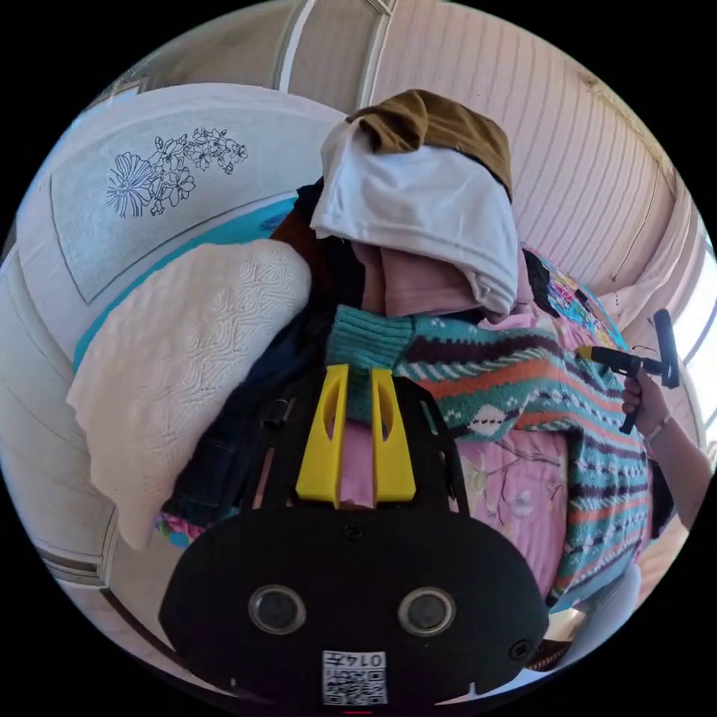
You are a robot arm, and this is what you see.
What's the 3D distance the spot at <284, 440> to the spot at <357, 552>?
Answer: That's roughly 49 millimetres.
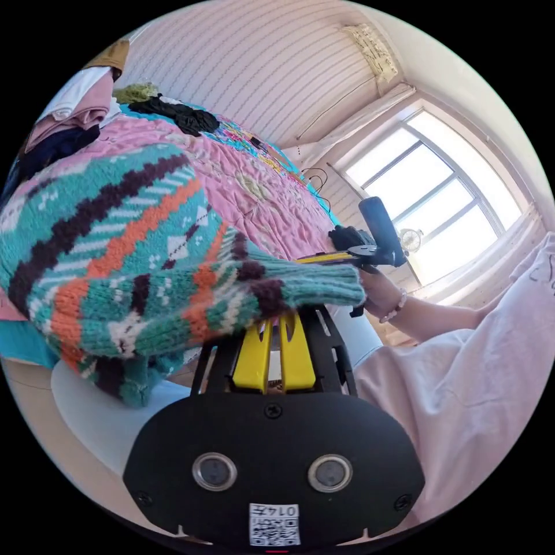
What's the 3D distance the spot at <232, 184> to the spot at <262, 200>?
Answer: That's roughly 124 millimetres.
